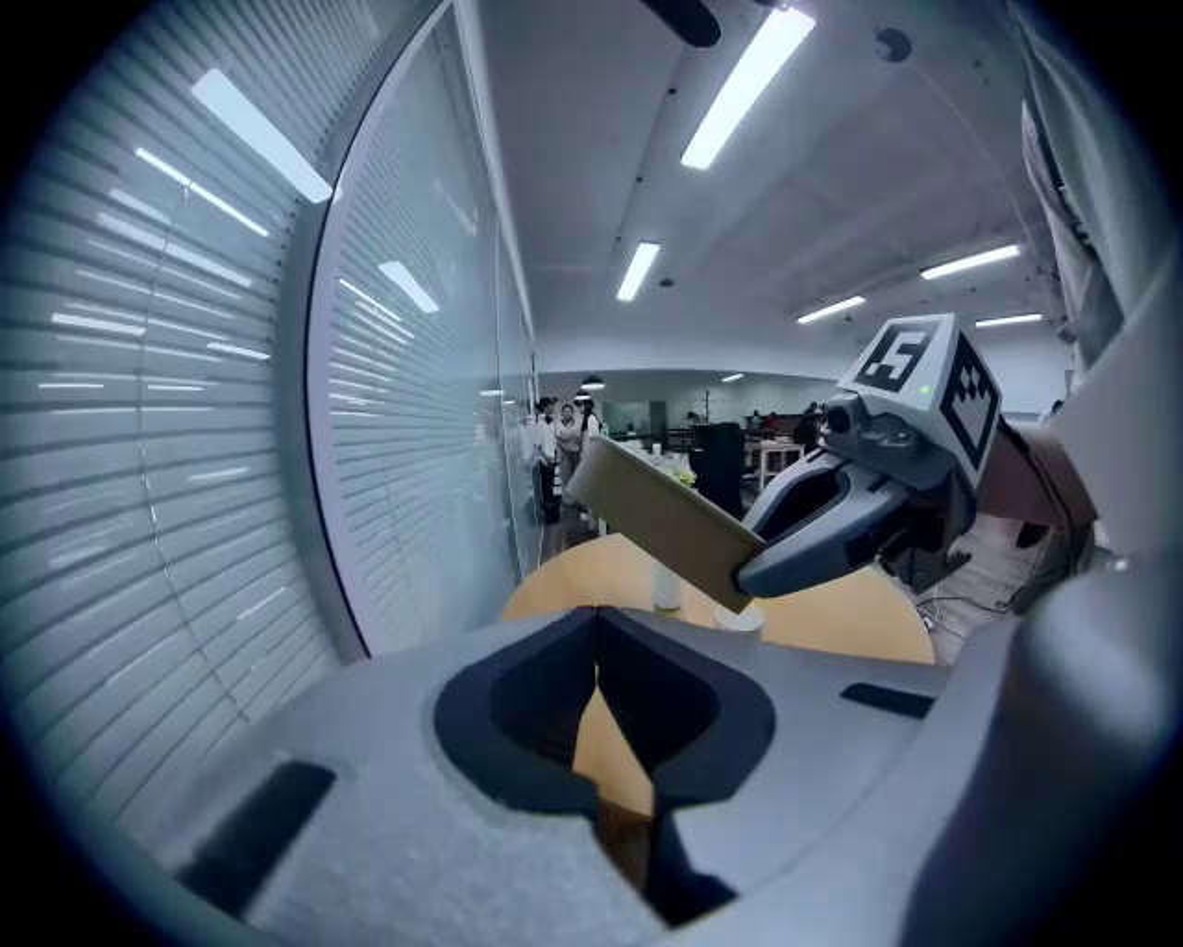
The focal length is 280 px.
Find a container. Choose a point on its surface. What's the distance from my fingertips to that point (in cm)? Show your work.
Where the fingertips would meet: pixel (610, 600), depth ≈ 11.0 cm
Container: pixel (664, 522), depth ≈ 16.2 cm
Forward = object depth - fingertip depth = 16.2 - 11.0 = 5.2 cm
Right of the fingertips ≈ 3.6 cm
Down from the fingertips ≈ -2.3 cm
Total distance = √(forward² + right² + down²) = √(5.2² + 3.6² + (-2.3)²) = 6.7 cm
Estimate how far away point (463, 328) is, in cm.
83.5
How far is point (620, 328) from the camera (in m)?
4.577
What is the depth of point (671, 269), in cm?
386.7
